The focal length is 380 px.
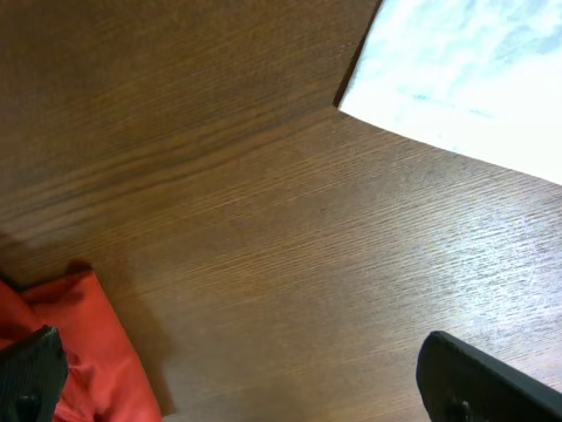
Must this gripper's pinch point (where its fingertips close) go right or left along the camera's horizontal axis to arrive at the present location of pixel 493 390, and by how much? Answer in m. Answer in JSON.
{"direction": "right", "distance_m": 0.049}

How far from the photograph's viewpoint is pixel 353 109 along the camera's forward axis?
9.73 inches

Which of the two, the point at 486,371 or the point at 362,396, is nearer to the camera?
the point at 486,371

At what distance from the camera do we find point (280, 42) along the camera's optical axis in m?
0.234

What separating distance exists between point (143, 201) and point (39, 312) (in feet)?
0.373

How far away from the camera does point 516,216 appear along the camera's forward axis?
0.274 m

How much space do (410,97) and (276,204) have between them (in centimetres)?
10.8

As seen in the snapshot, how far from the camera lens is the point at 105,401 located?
0.910 ft

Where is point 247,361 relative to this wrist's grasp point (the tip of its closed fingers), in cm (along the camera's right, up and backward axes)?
(-1.7, -8.6, -20.9)

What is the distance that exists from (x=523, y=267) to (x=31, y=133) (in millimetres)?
358

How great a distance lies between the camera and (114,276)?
27.8cm

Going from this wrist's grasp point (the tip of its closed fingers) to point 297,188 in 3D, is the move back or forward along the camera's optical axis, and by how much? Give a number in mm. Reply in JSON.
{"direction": "forward", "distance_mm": 168}

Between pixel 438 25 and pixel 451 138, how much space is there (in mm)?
69

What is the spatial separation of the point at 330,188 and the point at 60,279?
215 mm

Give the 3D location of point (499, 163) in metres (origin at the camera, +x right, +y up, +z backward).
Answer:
(0.141, 0.031, -0.261)

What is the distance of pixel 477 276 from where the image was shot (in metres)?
0.287

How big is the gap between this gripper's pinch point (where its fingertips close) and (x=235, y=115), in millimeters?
181

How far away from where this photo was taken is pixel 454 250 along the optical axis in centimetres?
28.0

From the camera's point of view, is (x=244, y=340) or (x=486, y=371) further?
(x=244, y=340)

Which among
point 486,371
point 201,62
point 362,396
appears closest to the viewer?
point 486,371

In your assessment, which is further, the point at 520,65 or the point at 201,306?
the point at 201,306

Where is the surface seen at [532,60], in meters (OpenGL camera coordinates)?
(0.149, 0.090, -0.241)

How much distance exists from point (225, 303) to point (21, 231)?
162mm

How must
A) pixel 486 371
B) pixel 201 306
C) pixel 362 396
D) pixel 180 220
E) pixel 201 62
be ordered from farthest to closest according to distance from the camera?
pixel 362 396, pixel 201 306, pixel 180 220, pixel 201 62, pixel 486 371

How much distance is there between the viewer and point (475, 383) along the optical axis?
78 mm

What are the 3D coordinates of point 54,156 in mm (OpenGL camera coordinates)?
(-158, 38, -249)

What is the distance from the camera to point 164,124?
0.246 m
